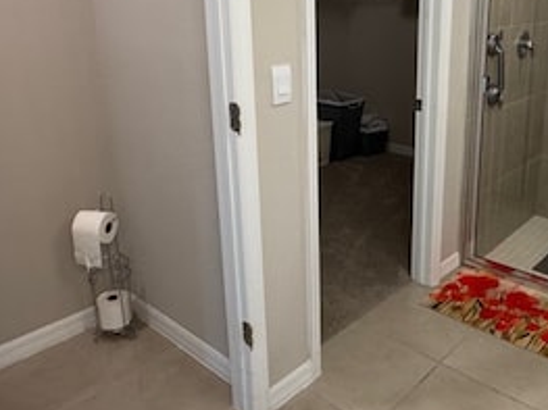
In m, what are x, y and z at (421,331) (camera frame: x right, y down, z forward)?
(0.66, 0.54, 2.29)

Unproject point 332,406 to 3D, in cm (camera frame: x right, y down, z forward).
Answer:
(23, 70, 197)

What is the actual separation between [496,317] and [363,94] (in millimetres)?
2909

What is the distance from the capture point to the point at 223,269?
1854 millimetres

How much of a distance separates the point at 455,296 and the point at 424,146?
74cm

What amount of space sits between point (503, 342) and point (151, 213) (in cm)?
155

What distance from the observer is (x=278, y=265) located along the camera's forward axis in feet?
6.08

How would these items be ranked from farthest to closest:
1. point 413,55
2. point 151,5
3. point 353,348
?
point 413,55
point 353,348
point 151,5

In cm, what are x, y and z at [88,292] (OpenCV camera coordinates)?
(-76, 35, 253)

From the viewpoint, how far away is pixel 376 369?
2.12 m

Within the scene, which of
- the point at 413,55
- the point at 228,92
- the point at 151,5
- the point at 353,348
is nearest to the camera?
the point at 228,92

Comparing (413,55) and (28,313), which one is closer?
(28,313)

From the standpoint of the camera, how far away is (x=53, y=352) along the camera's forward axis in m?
2.43

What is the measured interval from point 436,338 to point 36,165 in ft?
5.79

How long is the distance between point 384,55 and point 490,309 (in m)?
2.77

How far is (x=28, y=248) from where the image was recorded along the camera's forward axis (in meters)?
2.32

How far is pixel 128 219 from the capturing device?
2419mm

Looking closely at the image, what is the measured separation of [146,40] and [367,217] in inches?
75.7

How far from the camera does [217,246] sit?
1937mm

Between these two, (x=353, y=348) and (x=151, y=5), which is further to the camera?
(x=353, y=348)

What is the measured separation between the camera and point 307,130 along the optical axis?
1769 millimetres

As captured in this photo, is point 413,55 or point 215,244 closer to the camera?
point 215,244

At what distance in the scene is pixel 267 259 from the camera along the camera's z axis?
1.81m
